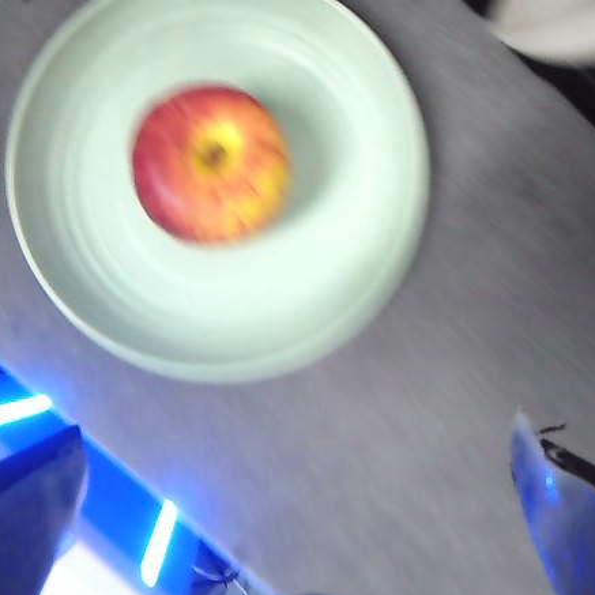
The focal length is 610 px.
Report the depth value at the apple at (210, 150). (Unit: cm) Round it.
It's roughly 25 centimeters from the lens.

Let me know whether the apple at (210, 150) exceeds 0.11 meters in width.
No.

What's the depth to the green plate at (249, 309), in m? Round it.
Depth: 0.32 meters.

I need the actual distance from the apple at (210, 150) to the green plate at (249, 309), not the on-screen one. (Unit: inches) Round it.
Just about 4 inches.

